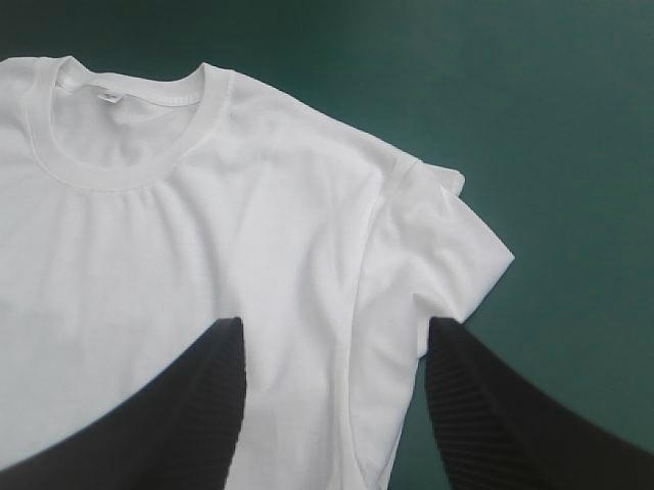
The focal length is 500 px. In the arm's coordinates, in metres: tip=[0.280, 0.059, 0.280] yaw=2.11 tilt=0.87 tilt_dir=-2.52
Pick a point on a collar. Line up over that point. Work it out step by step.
Collar: at (138, 132)
Where the gripper would land: (359, 439)
Gap right in the image ≈ -0.176 m
Gap up in the image ≈ 0.231 m
Image right, in the arm's axes = (cos(yaw), sin(yaw)) = (cos(2.11), sin(2.11)) = (-0.513, 0.858)
Image up, in the arm's axes = (-sin(yaw), cos(yaw)) = (-0.858, -0.513)
Move = gap right * image right + gap up * image up = -0.176 * (-0.513, 0.858) + 0.231 * (-0.858, -0.513) = (-0.108, -0.270) m
New position = tip + move = (0.280, 0.059) + (-0.108, -0.270) = (0.172, -0.211) m
Distance to move = sqrt((-0.108)^2 + (-0.270)^2) = 0.291 m
Lined up to begin with (within 0.02 m)? 0.291 >= 0.02, so no
